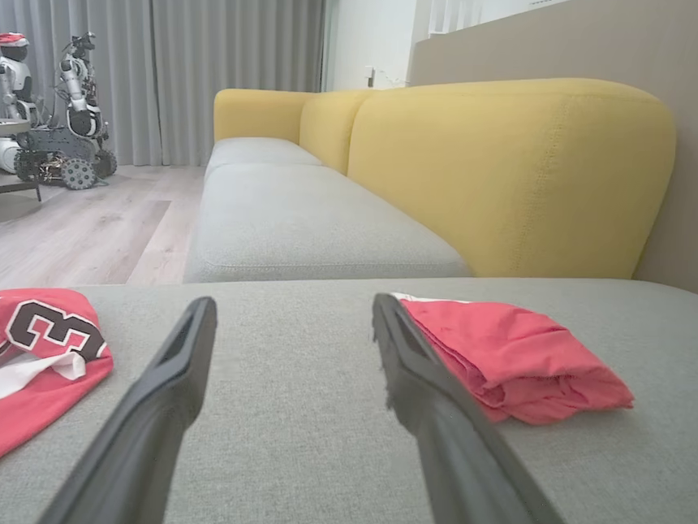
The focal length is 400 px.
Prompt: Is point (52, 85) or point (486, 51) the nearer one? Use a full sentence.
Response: Comparing how far point (52, 85) and point (486, 51) are from the camera, the nearer is point (486, 51).

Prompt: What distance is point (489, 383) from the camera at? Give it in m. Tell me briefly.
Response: Measured from the camera, point (489, 383) is 0.30 m away.

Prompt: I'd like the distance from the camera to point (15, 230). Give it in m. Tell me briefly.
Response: Point (15, 230) appears at a camera distance of 1.62 m.

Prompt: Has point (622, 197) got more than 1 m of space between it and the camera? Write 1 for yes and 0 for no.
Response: 0

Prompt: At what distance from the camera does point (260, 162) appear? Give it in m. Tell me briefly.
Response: The image puts point (260, 162) at a depth of 1.61 m.

